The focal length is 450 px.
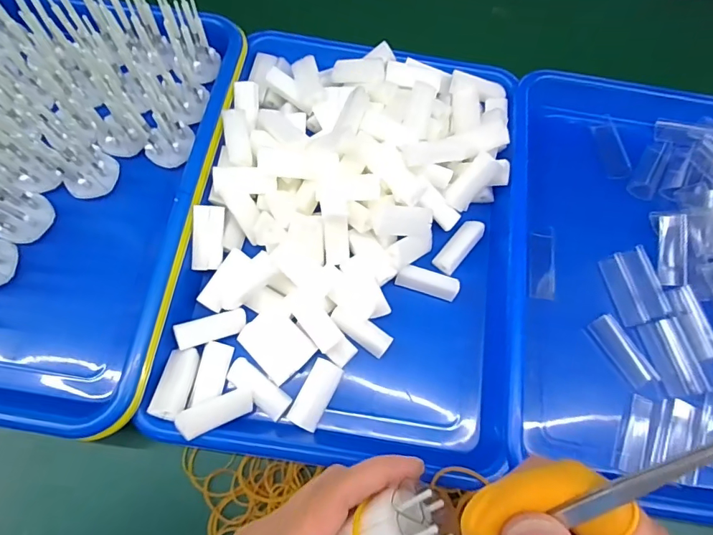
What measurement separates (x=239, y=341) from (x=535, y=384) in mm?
210

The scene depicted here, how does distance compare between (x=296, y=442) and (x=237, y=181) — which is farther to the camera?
(x=237, y=181)

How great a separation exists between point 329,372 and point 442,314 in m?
0.096

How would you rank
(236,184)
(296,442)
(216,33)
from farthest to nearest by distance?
(216,33) > (236,184) > (296,442)

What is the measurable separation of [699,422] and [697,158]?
0.696 ft

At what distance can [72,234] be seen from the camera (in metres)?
0.337

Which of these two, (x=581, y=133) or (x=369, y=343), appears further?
(x=581, y=133)

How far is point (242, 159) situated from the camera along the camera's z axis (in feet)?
1.099

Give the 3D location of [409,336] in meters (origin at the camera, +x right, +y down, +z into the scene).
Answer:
(0.039, 0.051, 0.333)

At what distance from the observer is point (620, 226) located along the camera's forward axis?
0.370 metres

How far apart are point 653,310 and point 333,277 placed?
9.30 inches

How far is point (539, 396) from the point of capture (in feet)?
1.040

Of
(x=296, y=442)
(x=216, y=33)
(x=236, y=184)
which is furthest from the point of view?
(x=216, y=33)

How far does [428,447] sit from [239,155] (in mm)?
246

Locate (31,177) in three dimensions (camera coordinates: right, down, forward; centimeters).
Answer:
(-23.5, -6.5, 32.9)

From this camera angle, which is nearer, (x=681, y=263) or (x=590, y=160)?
(x=681, y=263)

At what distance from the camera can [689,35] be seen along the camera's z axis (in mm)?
1008

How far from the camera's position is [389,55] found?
1.241ft

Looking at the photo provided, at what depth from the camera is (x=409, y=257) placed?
33.2 centimetres

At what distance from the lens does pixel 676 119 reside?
1.280 feet

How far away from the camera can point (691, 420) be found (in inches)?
12.22

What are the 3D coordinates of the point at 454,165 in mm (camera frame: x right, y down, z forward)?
(78, -81, 360)

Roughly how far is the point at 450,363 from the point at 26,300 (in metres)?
0.305
